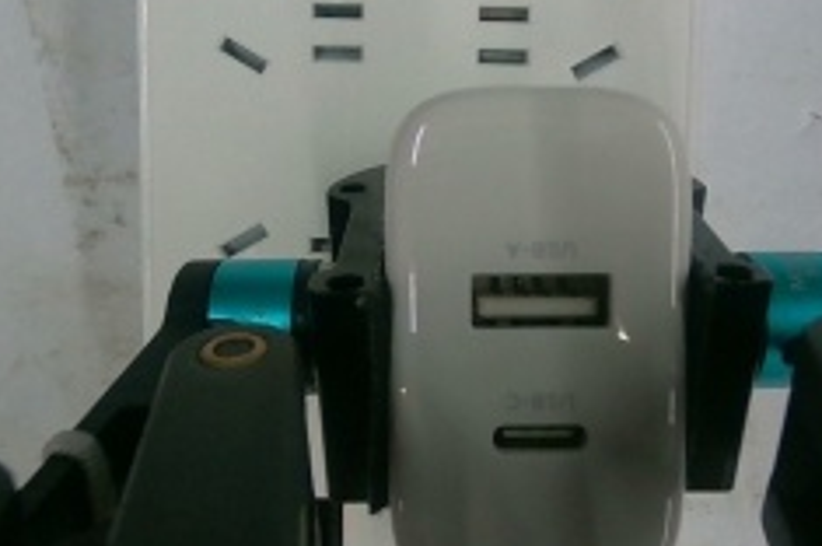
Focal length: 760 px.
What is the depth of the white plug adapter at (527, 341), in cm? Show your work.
Real size ≈ 3.0 cm
Edges: (393, 341), (680, 341)
Size in pixels = 680 - 393 = 287 px
Distance from the camera = focal length * real size / size in pixels = 760 * 3.0 / 287 = 7.9 cm
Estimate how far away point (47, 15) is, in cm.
14.3
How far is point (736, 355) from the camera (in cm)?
7.9
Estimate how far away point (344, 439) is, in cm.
8.0
